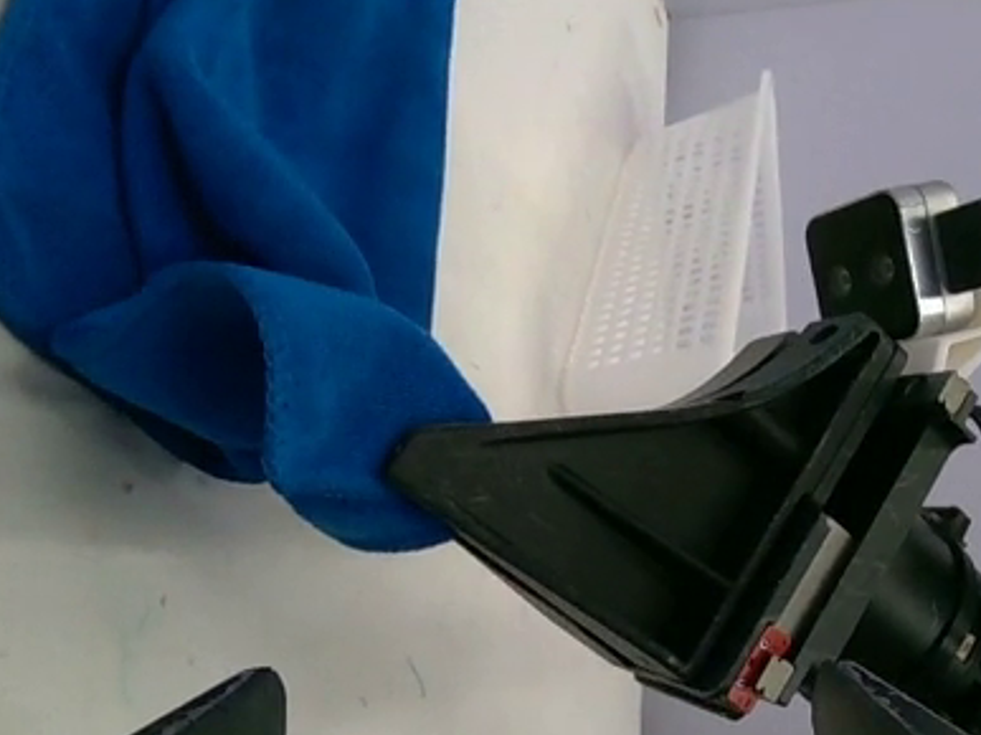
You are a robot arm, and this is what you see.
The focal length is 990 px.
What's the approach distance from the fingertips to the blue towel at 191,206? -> ~132mm
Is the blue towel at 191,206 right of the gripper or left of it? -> left
